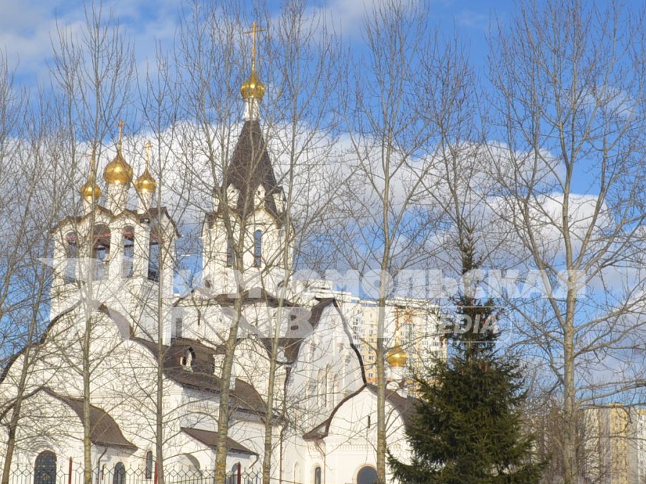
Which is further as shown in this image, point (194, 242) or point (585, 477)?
point (585, 477)

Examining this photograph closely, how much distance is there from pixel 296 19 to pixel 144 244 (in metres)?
8.19

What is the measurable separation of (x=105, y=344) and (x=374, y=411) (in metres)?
12.3

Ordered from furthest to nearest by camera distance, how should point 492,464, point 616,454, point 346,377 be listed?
point 346,377
point 616,454
point 492,464

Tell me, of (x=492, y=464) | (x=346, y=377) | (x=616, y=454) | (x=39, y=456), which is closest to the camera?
(x=492, y=464)

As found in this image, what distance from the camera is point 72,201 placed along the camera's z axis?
19.5m

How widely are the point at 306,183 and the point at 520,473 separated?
7651mm

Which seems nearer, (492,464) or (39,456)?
(492,464)

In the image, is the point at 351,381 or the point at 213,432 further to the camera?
the point at 351,381

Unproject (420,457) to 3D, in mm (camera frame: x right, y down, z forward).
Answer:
(1383, 3051, 13870)

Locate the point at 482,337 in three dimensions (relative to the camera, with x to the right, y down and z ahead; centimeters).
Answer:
(265, 160, 1646)

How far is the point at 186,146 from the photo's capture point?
18334 millimetres

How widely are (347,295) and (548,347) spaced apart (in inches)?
241

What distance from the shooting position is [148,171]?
37.7m

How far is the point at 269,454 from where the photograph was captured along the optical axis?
1789 cm

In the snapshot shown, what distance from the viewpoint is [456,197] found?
58.7ft

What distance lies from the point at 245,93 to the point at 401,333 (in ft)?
31.5

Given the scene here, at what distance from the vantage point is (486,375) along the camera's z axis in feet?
45.0

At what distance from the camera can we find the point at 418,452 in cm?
1374

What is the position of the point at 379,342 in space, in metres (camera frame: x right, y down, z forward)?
(1.00, 1.80, 17.62)

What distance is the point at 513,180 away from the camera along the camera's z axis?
1732 centimetres

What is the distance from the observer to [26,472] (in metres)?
31.2

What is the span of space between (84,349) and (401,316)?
659cm
